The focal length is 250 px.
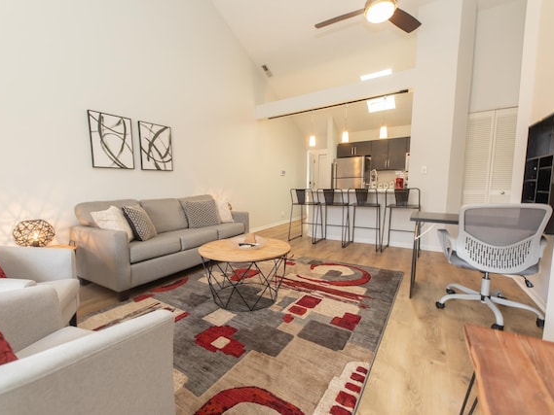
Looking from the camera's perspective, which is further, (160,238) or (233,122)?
(233,122)

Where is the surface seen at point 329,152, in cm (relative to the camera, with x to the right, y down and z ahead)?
(140, -149, 672)

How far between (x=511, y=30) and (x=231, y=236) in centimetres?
482

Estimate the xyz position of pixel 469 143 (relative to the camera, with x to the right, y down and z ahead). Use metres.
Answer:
(2.98, -1.00, 3.93)

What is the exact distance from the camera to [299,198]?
457cm

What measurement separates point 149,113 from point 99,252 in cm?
196

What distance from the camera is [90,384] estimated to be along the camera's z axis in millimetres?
582

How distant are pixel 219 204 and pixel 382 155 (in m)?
4.47

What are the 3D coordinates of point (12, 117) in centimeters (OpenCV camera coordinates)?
(-238, -81, 217)

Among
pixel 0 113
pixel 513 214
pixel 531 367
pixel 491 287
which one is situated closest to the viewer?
pixel 531 367

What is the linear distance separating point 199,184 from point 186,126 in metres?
0.90

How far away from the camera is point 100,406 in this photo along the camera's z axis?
607 millimetres

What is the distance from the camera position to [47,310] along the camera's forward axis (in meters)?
0.99

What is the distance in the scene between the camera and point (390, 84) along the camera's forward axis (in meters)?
3.78

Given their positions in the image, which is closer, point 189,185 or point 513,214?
point 513,214

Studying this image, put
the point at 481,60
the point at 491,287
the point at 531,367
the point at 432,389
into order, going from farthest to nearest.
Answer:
the point at 481,60, the point at 491,287, the point at 432,389, the point at 531,367

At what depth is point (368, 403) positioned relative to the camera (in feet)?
3.88

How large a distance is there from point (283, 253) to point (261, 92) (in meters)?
4.39

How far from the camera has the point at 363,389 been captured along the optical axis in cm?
126

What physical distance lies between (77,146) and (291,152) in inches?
192

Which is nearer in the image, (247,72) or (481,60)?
(481,60)

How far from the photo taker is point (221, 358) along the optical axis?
1.46 m

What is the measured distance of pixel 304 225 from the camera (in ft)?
19.9
